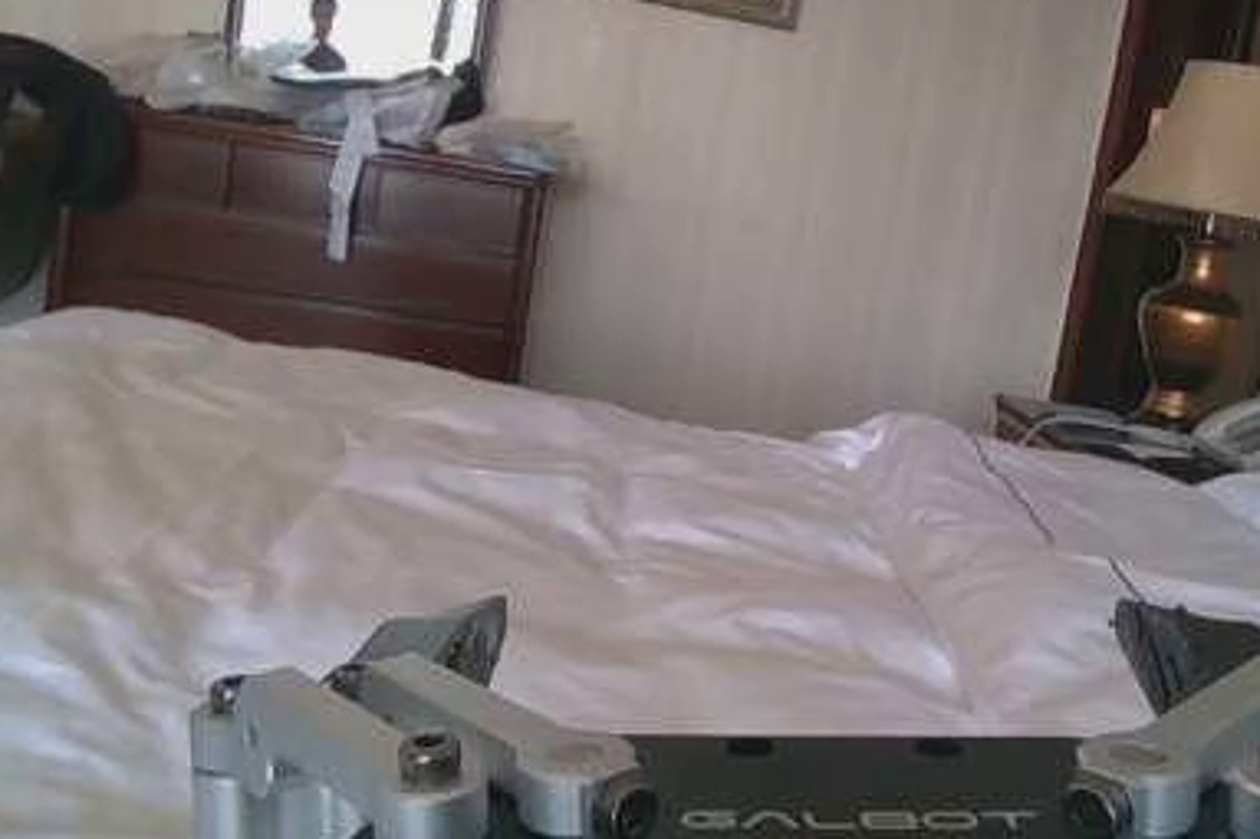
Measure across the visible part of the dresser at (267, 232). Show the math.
True size ~ 101.1 cm
Edge pixels: (123, 207), (532, 278)
Size in the image = sqrt((532 - 123)**2 + (278 - 207)**2) = 415 px
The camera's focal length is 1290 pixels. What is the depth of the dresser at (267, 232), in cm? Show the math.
Distance = focal length * true size / size in the image = 1290 * 101.1 / 415 = 314.3 cm
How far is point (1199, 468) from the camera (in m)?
2.188
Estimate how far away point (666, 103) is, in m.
3.740
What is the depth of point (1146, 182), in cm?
255.1
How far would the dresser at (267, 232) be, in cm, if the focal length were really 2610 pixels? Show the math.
Distance = focal length * true size / size in the image = 2610 * 101.1 / 415 = 635.8 cm
